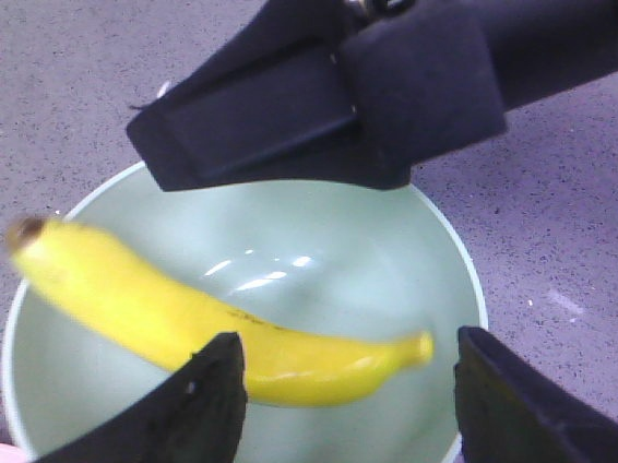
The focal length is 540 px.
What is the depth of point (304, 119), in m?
0.14
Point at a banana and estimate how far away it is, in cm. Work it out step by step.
Pixel: (165, 311)
Edges: (14, 263), (387, 380)
Apparent span = √((387 - 14)² + (380 - 263)²) = 391 px
Real span ≈ 15.7 cm
Depth = focal length × real span / apparent span = 540 × 15.7 / 391 = 21.7 cm
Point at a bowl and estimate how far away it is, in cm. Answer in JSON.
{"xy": [329, 241], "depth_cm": 31.6}
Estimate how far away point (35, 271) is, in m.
0.21
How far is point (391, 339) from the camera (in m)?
0.30
